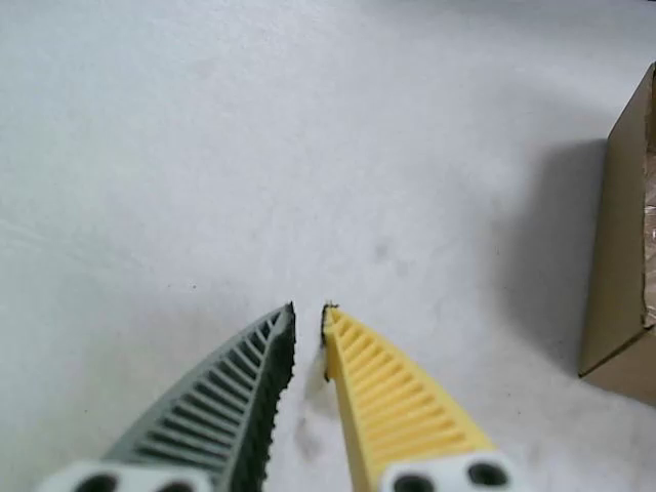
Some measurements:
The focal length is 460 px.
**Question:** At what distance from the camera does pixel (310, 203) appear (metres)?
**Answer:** 0.244 metres

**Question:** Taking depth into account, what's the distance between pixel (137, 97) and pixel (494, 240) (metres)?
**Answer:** 0.236 metres

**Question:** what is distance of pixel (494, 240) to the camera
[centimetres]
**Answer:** 22.4 centimetres

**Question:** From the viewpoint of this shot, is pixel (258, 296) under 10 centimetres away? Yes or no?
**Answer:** no

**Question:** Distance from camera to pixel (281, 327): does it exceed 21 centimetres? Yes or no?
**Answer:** no

